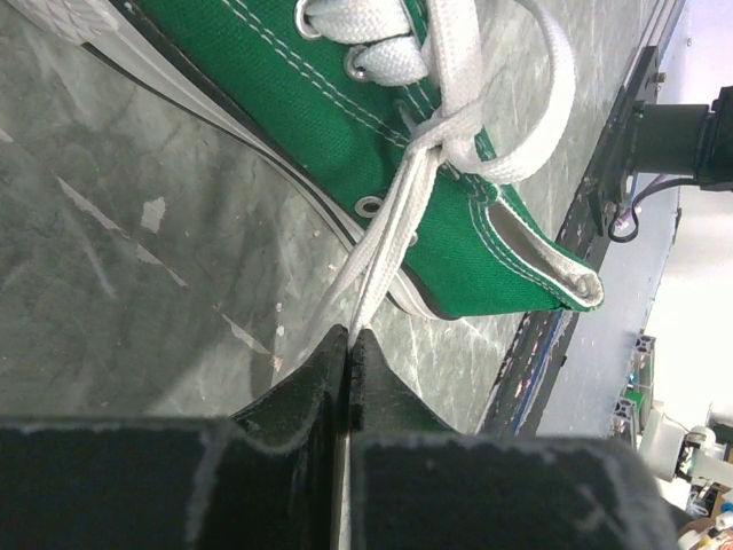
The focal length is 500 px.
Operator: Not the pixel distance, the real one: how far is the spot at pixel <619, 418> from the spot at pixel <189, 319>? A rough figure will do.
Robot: Roughly 79 centimetres
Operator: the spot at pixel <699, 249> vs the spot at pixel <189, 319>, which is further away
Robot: The spot at pixel <699, 249>
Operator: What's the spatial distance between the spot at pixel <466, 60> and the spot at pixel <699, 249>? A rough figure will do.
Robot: Roughly 131 centimetres
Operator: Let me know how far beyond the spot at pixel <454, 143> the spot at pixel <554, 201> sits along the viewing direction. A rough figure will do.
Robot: Roughly 24 centimetres
